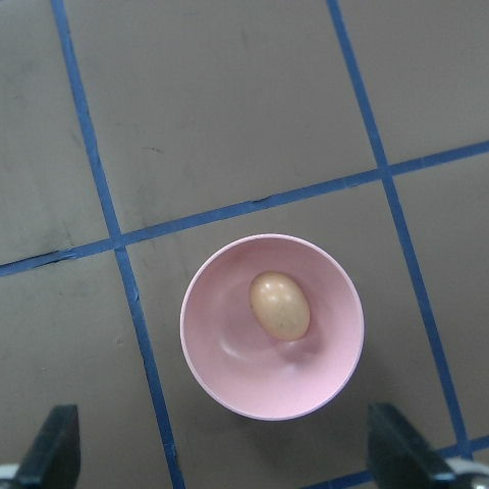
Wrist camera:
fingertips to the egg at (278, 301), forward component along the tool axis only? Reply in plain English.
The fingertips would come level with the egg at (278, 301) after a forward move of 209 mm.
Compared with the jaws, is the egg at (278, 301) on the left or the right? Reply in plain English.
From the hand's current position, the egg at (278, 301) is to the right.
